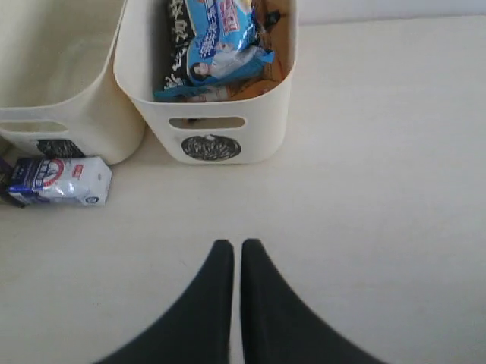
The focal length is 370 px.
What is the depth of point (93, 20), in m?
0.568
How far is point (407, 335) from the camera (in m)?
0.365
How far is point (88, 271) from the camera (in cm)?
43.0
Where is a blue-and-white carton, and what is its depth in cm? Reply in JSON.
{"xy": [59, 180], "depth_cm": 43.0}
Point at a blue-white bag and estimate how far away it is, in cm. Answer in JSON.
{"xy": [224, 39], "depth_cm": 41.1}
